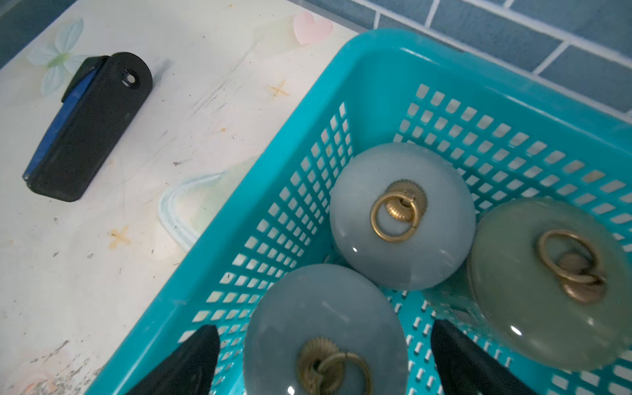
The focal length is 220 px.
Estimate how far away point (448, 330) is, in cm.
8.3
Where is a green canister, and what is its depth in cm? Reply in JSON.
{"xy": [540, 290], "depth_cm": 10.7}
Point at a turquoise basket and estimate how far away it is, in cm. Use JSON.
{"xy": [525, 143], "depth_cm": 13.7}
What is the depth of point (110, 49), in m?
0.298
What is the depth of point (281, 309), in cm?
10.9
